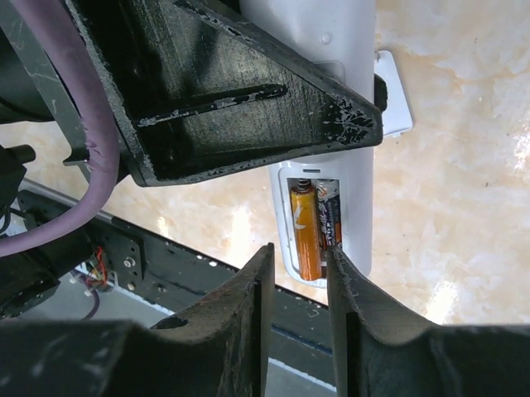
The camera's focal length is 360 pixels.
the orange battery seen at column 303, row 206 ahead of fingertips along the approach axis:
0.5 inches
